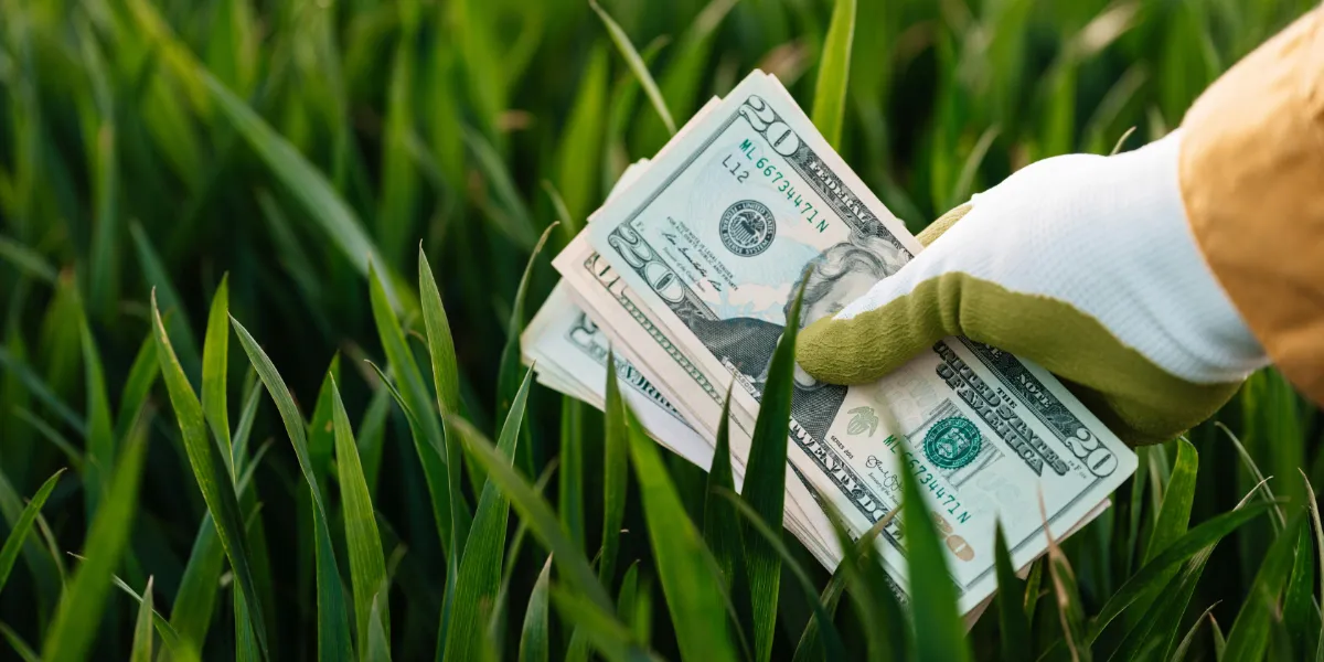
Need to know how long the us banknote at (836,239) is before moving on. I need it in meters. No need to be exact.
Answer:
0.16 meters or so.
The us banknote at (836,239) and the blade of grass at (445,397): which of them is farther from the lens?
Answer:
My answer is the us banknote.
